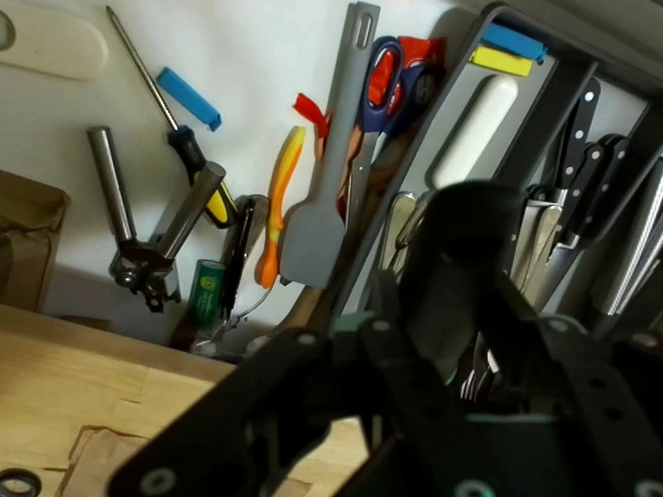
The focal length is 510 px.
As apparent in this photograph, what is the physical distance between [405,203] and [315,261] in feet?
0.341

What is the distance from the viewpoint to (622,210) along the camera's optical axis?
501 millimetres

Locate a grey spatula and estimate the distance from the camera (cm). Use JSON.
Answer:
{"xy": [317, 239], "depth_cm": 48.8}

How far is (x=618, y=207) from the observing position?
0.481 metres

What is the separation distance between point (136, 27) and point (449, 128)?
0.899ft

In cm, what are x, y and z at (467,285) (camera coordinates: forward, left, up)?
(14.4, -3.9, -1.1)

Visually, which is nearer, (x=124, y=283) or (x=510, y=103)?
(x=510, y=103)

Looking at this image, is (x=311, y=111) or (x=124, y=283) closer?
(x=311, y=111)

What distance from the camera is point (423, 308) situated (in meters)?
0.151

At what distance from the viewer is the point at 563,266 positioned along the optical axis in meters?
0.531

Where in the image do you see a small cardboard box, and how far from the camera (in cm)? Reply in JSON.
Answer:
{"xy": [54, 235], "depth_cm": 46.4}

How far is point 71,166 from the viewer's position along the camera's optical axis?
457mm

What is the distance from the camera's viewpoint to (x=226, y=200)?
0.458 metres

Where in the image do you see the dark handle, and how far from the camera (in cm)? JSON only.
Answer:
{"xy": [579, 138], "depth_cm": 45.4}

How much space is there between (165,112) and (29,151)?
4.95 inches

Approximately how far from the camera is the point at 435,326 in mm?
154

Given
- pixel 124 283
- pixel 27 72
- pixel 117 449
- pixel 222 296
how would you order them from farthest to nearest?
pixel 222 296 > pixel 124 283 > pixel 27 72 > pixel 117 449

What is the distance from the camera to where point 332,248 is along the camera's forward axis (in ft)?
1.617

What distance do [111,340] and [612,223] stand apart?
45.5cm

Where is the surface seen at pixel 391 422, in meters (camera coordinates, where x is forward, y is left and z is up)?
(0.091, -0.011, -0.031)

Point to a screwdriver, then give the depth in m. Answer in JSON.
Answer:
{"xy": [193, 152], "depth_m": 0.441}
